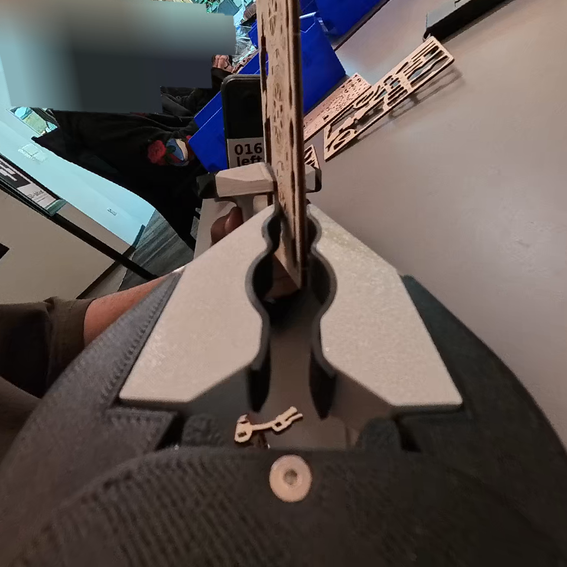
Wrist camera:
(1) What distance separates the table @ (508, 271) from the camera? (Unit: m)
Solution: 0.183 m
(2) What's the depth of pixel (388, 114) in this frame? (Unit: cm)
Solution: 36.5 cm
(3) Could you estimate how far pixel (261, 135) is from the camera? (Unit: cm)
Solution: 28.6 cm
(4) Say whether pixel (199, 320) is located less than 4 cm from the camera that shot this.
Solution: no
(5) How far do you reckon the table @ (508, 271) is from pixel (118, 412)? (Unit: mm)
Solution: 191 mm
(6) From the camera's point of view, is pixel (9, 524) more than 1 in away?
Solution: yes
